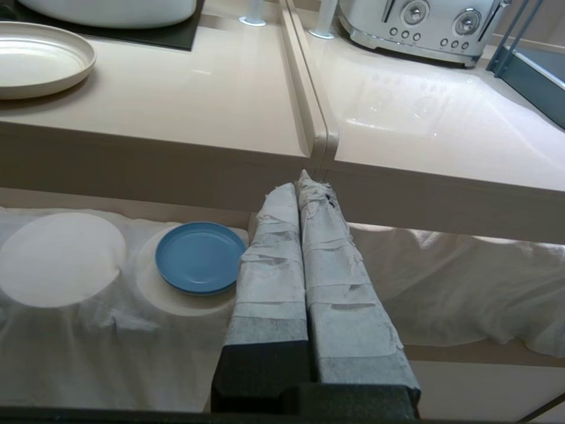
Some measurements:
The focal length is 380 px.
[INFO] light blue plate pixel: (x=200, y=257)
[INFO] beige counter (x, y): (x=194, y=112)
